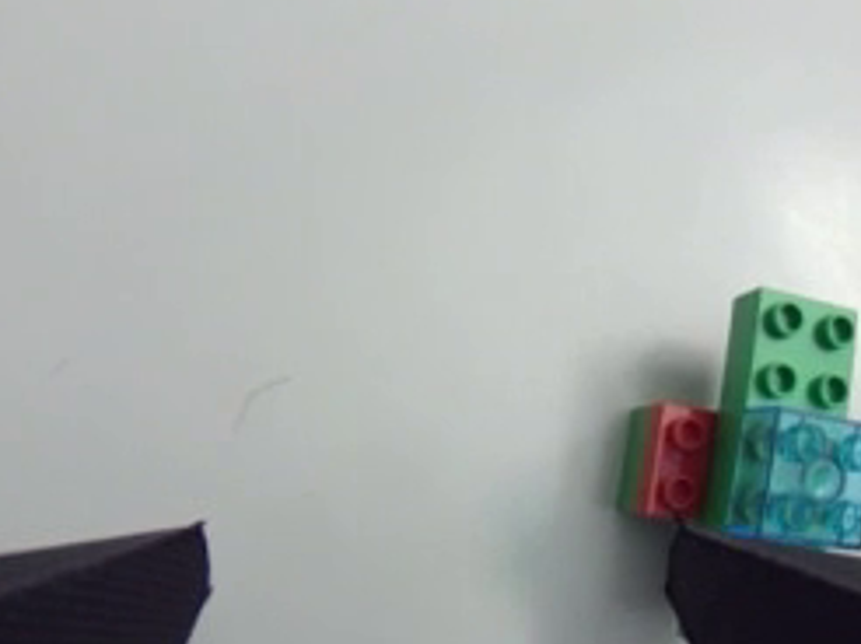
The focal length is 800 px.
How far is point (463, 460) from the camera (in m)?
0.232
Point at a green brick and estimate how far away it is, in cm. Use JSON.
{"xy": [799, 344], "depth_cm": 18.9}
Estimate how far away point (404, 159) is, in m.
0.245
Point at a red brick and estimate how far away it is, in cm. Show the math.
Pixel: (670, 456)
Endpoints: (658, 518), (676, 404)
Apparent size = √((676 - 658)² + (518 - 404)²) = 115 px
True size ≈ 3.2 cm
Depth = focal length · true size / apparent size = 800 · 3.2 / 115 = 22.3 cm
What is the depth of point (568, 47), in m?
0.254
